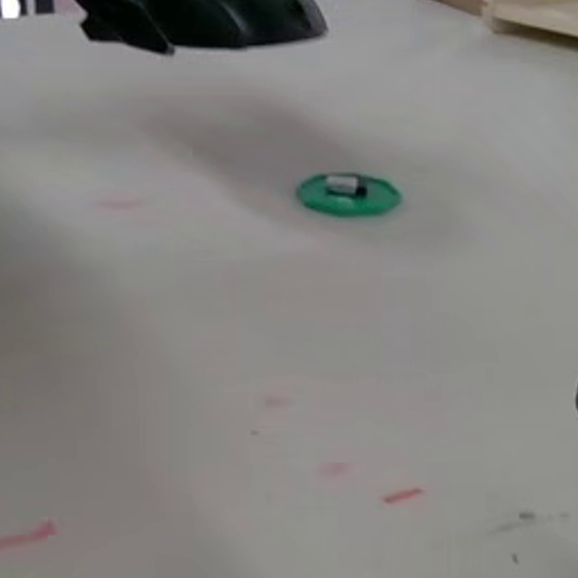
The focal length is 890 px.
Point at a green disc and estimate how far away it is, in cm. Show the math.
Location: (345, 196)
Edge pixels: (300, 196), (400, 196)
Apparent span = 400 − 300 = 100 px
Actual span ≈ 4.7 cm
Distance = focal length × actual span ÷ apparent span = 890 × 4.7 ÷ 100 = 41.8 cm
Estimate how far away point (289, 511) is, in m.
0.230
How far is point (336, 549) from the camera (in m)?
0.218
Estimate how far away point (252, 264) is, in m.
0.359
